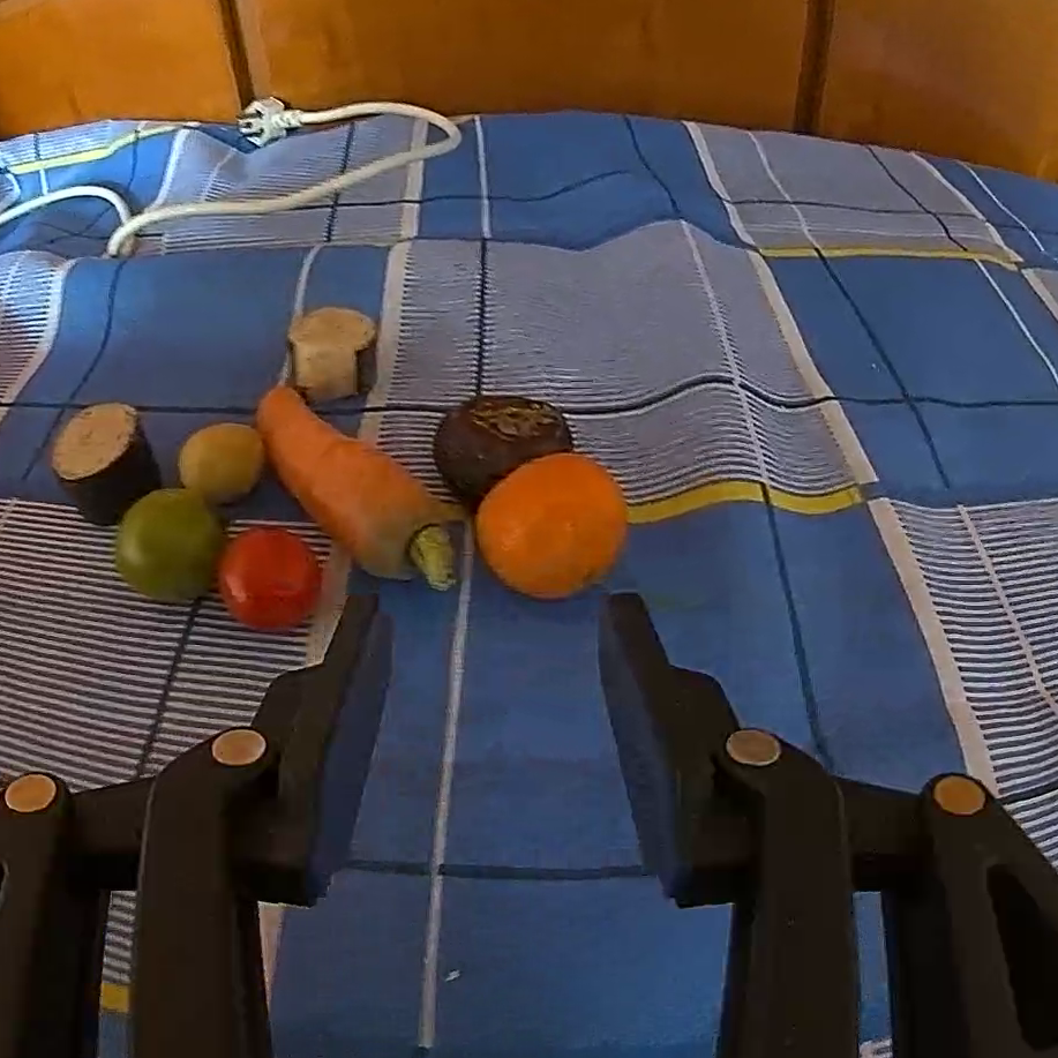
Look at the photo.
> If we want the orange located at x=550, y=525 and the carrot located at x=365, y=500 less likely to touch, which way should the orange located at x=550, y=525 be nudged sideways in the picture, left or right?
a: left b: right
b
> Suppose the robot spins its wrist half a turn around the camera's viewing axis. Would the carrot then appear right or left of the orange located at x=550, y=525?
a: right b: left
a
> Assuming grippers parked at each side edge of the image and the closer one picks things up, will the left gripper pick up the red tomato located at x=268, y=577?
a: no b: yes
b
